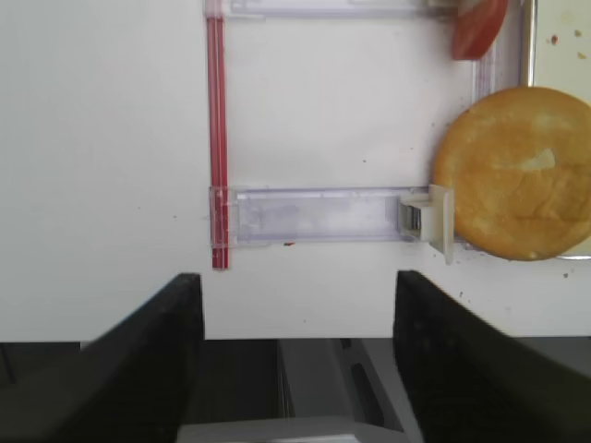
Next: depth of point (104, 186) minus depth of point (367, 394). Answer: -32.4 cm
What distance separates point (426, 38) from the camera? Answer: 28.2 cm
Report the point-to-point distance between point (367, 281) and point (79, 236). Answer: 18.7 cm
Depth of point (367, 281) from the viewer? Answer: 29.9 cm
